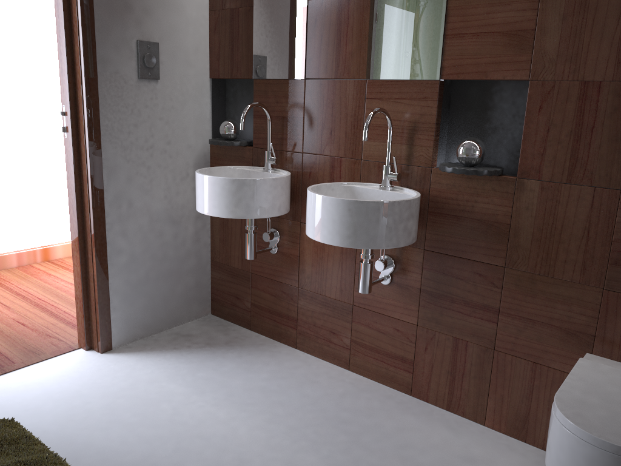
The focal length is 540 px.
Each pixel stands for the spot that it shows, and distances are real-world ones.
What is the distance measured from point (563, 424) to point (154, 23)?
2224 mm

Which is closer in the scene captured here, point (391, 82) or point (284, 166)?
point (391, 82)

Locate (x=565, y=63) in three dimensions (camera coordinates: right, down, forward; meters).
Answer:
(0.79, -0.53, 1.67)

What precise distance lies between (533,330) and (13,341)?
2330 millimetres

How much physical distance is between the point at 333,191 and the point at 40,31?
2.61 meters

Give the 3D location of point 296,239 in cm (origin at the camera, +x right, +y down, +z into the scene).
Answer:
(-6, 3, 251)

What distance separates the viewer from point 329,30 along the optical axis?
220 cm

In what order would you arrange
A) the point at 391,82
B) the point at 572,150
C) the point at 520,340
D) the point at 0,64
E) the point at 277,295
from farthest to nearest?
1. the point at 0,64
2. the point at 277,295
3. the point at 391,82
4. the point at 520,340
5. the point at 572,150

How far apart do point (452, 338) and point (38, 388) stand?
1682mm

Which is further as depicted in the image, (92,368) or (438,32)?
(92,368)

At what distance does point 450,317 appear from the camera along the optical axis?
2.07 metres

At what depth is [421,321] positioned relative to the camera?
215 centimetres

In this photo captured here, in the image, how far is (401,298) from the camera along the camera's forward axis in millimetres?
2195

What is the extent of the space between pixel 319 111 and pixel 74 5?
108cm

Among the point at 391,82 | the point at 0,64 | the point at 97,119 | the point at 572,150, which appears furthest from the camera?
the point at 0,64

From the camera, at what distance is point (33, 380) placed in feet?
7.39

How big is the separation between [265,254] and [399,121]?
97 cm

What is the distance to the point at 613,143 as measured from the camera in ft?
5.34

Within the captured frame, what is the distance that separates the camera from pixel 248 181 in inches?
85.5

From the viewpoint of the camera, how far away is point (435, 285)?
2087 millimetres

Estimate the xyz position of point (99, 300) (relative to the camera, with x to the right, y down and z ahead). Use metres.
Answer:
(-0.96, 0.31, 2.45)

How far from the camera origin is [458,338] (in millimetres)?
2064
